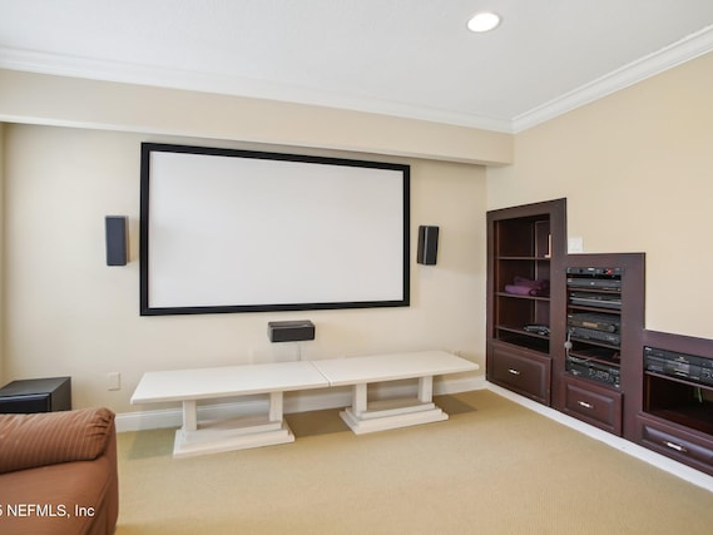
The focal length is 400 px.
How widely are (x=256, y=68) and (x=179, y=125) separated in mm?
676

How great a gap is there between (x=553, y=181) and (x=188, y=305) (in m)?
3.17

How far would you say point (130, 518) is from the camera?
205 cm

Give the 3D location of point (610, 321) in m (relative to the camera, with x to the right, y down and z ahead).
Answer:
(1.81, 0.38, 2.86)

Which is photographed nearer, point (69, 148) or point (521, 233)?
point (69, 148)

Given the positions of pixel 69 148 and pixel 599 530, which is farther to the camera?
pixel 69 148

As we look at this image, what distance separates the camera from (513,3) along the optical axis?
2024 millimetres

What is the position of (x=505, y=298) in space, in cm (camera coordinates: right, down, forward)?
(150, 31, 405)

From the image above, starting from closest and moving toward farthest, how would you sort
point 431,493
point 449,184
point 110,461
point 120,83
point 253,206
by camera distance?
point 110,461
point 431,493
point 120,83
point 253,206
point 449,184

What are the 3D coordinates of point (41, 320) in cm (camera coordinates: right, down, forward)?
(-228, 38, 293)

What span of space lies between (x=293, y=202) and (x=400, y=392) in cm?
203

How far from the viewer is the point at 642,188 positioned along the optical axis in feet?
8.85

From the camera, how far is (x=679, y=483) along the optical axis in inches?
94.5

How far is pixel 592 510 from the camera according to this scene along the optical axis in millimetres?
2131

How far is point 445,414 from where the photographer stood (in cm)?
344

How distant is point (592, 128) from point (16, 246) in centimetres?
429

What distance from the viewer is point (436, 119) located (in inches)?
139

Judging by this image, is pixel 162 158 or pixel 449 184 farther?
pixel 449 184

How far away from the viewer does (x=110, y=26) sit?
2256 mm

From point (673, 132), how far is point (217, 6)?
2780 mm

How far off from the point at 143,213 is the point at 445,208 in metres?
2.70

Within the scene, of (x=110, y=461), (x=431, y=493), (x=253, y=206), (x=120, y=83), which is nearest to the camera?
(x=110, y=461)

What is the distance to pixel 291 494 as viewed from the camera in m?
2.29
